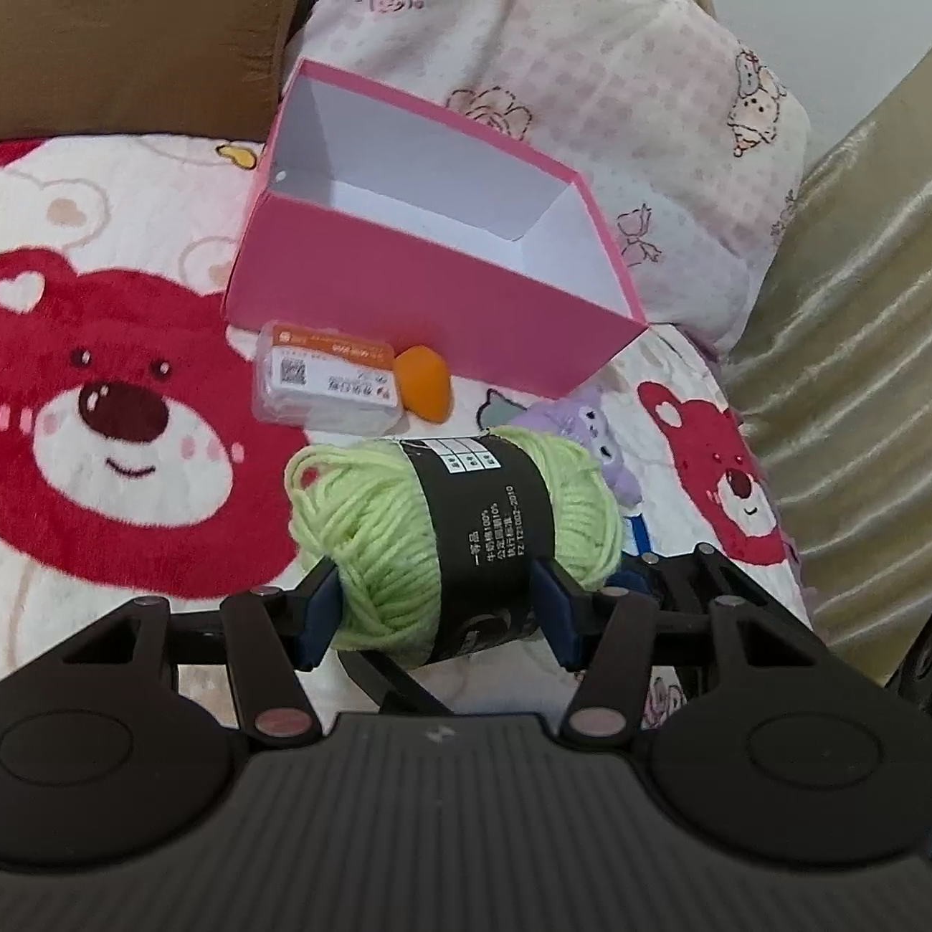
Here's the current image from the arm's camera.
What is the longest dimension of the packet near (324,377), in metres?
0.090 metres.
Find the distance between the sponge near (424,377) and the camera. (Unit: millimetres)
343 millimetres.
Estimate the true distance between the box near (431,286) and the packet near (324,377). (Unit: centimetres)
8.4 centimetres.
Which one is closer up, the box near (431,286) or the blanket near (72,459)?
The blanket.
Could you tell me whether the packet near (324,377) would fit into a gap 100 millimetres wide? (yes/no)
Yes.
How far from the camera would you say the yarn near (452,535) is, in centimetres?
14.1 centimetres.
